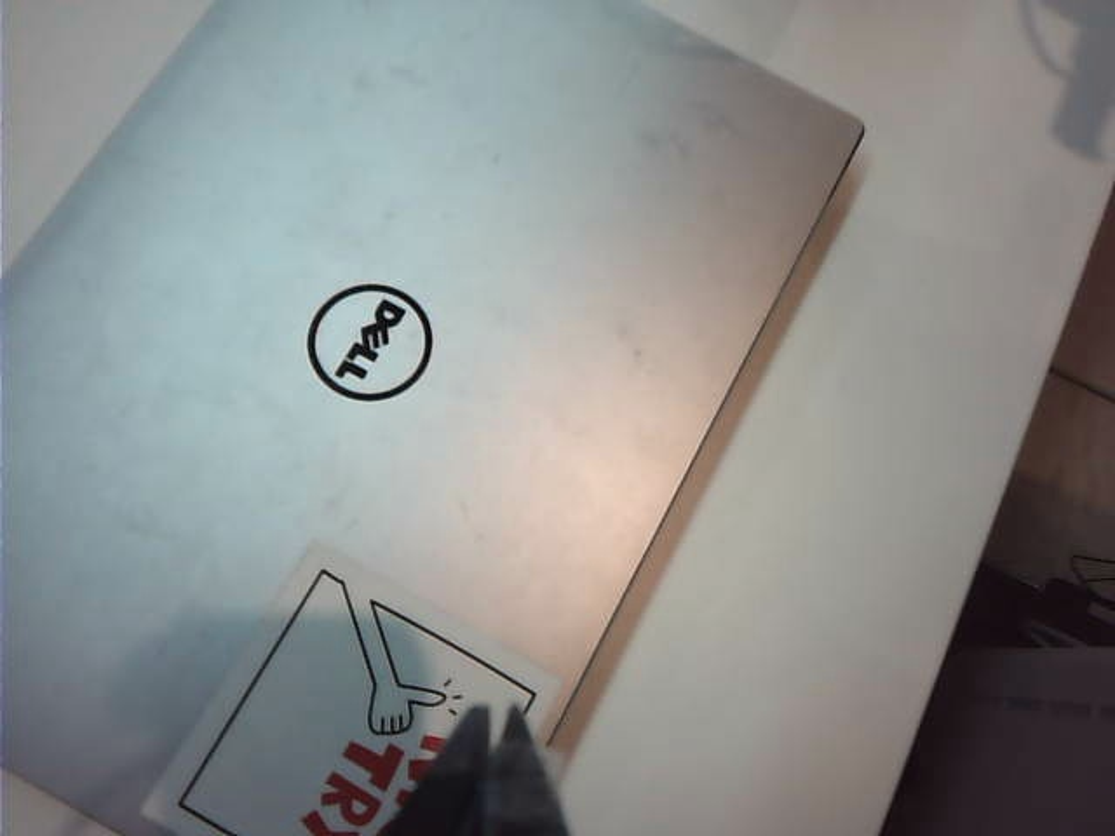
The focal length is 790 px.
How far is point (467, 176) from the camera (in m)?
0.28
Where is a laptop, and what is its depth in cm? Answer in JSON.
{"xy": [436, 312], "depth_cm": 26.6}
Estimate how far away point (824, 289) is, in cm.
30.0
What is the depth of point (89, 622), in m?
0.24
